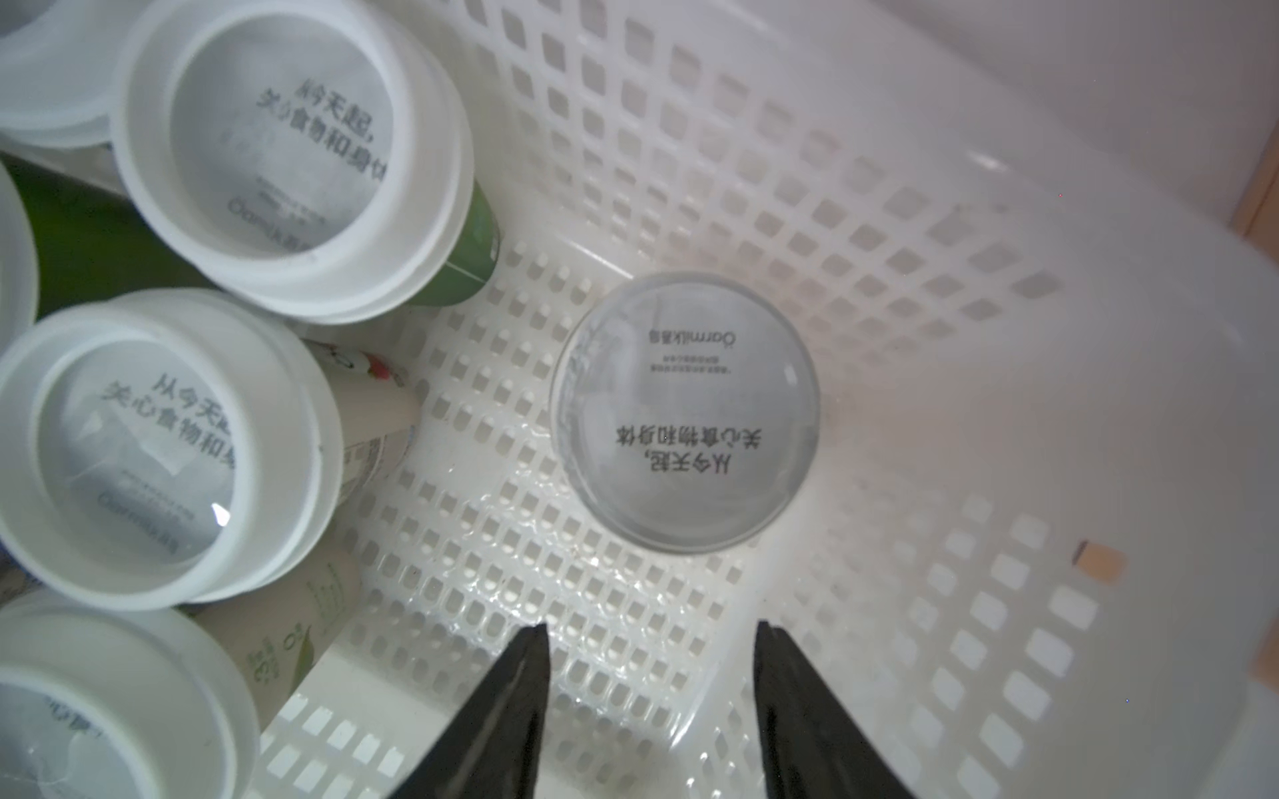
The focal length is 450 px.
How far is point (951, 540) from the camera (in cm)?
12.2
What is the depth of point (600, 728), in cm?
18.6
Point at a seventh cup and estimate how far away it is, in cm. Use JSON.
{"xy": [685, 421], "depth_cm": 11.6}
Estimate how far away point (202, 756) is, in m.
0.104
